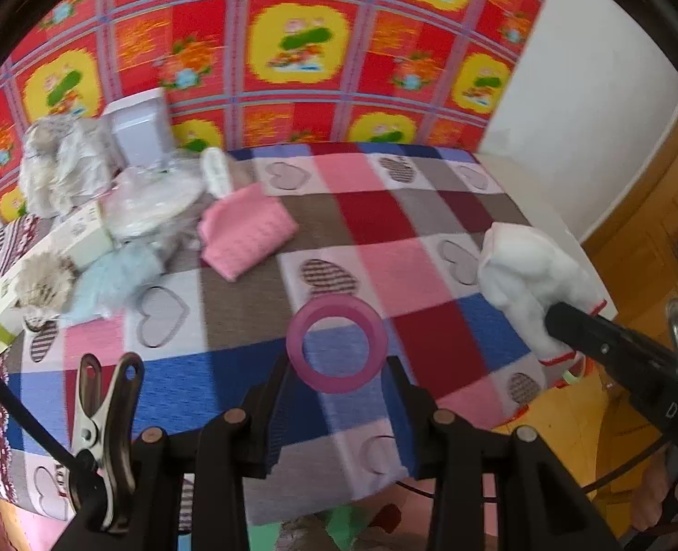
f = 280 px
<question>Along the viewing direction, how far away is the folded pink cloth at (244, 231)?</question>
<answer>Roughly 23.2 centimetres</answer>
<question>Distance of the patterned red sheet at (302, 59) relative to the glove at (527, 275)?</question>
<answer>Roughly 32.7 centimetres</answer>
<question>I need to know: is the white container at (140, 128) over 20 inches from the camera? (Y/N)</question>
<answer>N</answer>
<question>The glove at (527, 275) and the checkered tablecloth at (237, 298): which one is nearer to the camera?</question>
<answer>The glove</answer>
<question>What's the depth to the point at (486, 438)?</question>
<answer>Roughly 6.8 centimetres</answer>
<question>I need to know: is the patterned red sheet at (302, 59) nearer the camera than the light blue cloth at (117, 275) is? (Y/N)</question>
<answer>N</answer>
